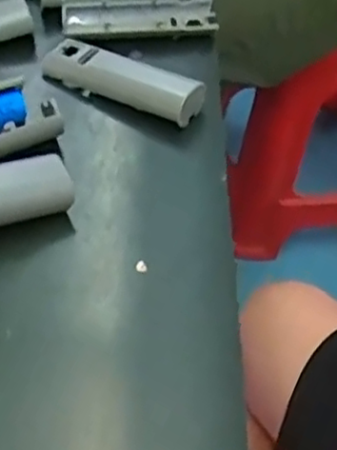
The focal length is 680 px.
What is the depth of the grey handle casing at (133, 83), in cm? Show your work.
Edges: (47, 53), (201, 108)
Real size ≈ 10.3 cm
Apparent size = √((201 − 47)² + (108 − 53)²) = 164 px
Distance = focal length × real size / apparent size = 680 × 10.3 / 164 = 42.7 cm
